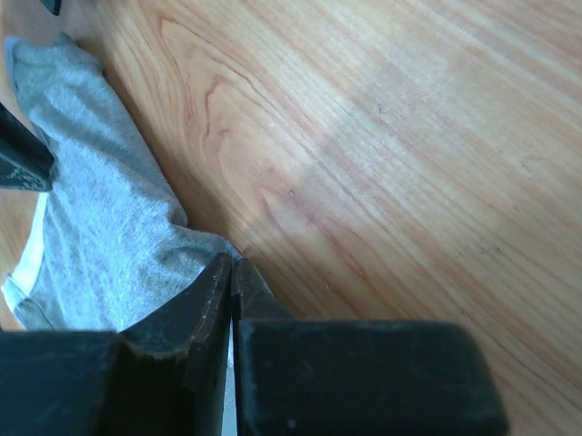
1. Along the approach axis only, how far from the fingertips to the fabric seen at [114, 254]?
0.025 m along the approach axis.
